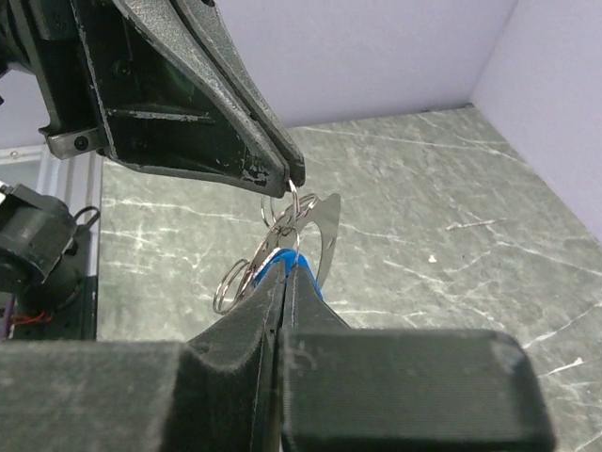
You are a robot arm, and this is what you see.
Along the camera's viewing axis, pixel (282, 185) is 0.14 metres out.
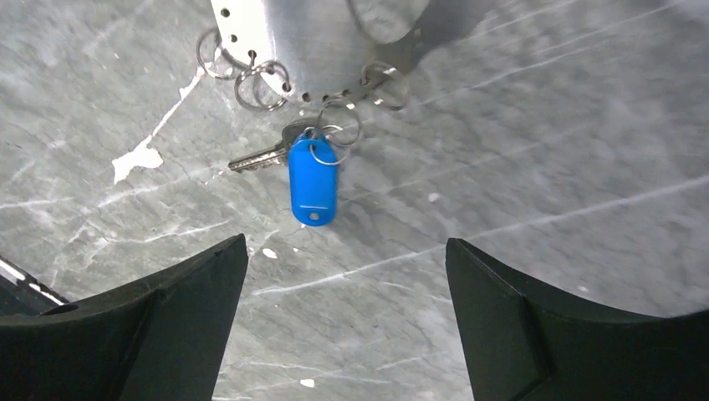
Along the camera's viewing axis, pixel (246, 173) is 0.18 metres out.
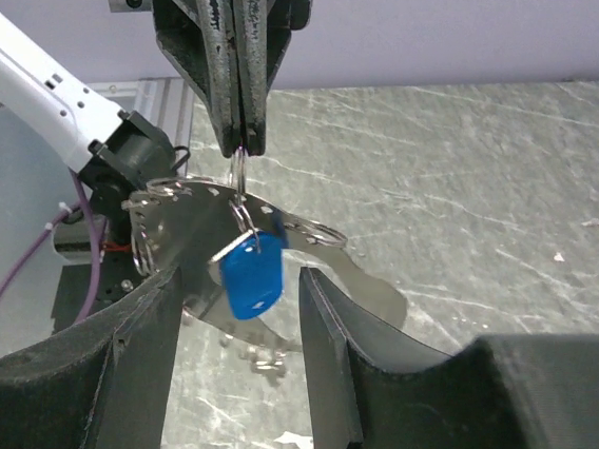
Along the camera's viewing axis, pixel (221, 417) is 0.41 metres out.
